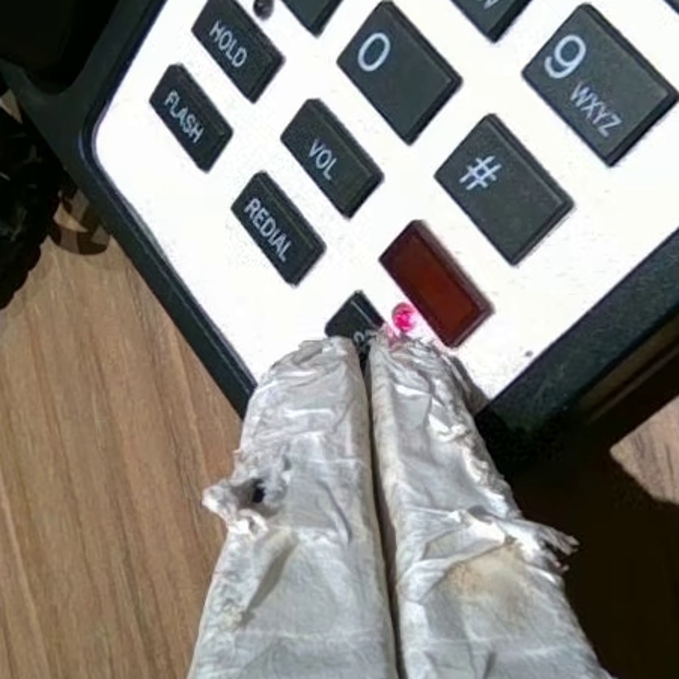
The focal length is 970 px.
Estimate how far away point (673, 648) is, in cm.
14.0
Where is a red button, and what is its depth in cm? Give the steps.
Location: (444, 298)
Edge pixels: (396, 238), (471, 330)
Size in the image = sqrt((471 - 396)**2 + (330 - 238)**2) = 119 px
Physical size ~ 1.5 cm
Distance = focal length * physical size / size in the image = 970 * 1.5 / 119 = 12.2 cm
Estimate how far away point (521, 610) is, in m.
0.08
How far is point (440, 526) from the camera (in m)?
0.09
